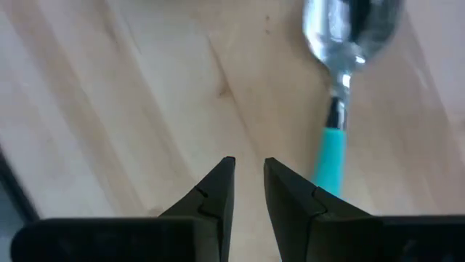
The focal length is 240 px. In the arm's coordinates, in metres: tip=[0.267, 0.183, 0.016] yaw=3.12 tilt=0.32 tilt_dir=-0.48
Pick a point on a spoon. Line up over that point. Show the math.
Spoon: at (341, 95)
Going straight down, the gripper lands at: (263, 153)
Error right in the image ≈ 0.037 m
Error up in the image ≈ 0.034 m
Image right, in the arm's axes = (cos(yaw), sin(yaw)) = (cos(3.12), sin(3.12)) = (-1.000, 0.022)
Image up, in the arm's axes = (-sin(yaw), cos(yaw)) = (-0.022, -1.000)
Move = error right × image right + error up × image up = 0.037 × (-1.000, 0.022) + 0.034 × (-0.022, -1.000) = (-0.038, -0.033) m
Goal = tip + move = (0.267, 0.183) + (-0.038, -0.033) = (0.229, 0.150) m
Distance to move = √((-0.038)² + (-0.033)²) = 0.050 m
Lined up already (within 0.02 m)? 0.050 ≥ 0.02, so no
